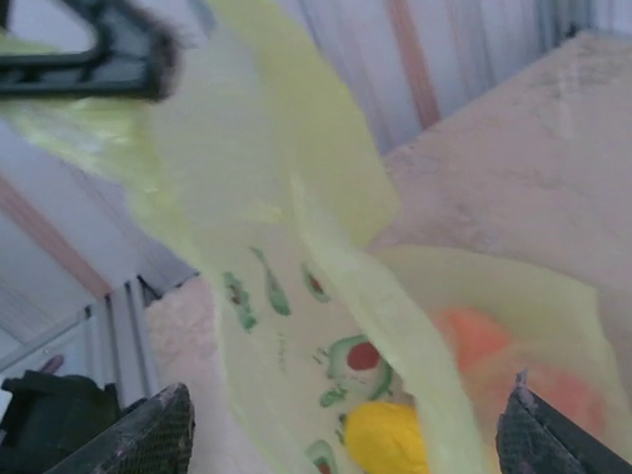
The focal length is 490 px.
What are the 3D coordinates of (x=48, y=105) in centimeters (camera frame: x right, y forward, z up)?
(-6.6, 12.5, 3.2)

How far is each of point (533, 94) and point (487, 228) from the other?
24.4 cm

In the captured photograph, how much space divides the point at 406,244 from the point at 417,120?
28.9 centimetres

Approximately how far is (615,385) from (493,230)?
0.193 metres

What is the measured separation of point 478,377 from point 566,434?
10.85 inches

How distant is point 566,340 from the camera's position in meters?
0.361

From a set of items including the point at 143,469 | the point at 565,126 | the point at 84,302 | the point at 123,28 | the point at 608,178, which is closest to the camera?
the point at 143,469

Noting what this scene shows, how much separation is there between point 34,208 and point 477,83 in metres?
0.624

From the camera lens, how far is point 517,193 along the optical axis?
0.504 metres

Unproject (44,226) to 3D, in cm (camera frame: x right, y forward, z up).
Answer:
(-32.2, 60.3, 1.2)

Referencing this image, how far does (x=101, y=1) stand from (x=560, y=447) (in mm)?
129

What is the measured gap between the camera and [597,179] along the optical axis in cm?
47.3

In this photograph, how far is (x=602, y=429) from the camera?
11.72 inches

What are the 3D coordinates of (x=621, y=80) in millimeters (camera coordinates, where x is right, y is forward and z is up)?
(367, 571, 188)

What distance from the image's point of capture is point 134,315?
0.614 metres

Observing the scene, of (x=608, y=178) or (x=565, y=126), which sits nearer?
(x=608, y=178)

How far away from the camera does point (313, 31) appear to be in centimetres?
61.3

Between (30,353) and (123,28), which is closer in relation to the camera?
(123,28)

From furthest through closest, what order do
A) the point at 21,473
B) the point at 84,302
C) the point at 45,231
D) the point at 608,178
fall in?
the point at 84,302 → the point at 45,231 → the point at 608,178 → the point at 21,473

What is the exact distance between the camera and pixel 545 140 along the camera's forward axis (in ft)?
1.791

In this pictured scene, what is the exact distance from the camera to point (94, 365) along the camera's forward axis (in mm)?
574

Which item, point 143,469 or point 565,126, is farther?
point 565,126

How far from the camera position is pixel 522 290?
411mm
